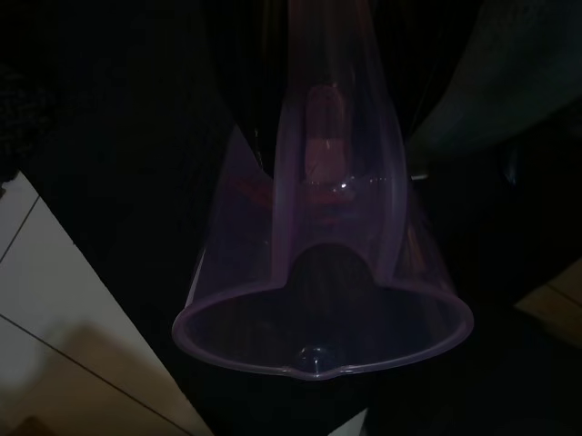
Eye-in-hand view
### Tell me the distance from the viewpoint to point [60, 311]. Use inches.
26.1 in

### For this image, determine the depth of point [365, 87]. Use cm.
8.1 cm

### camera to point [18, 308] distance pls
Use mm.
662 mm

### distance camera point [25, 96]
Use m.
0.614 m

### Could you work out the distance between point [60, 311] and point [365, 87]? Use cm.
75.8 cm

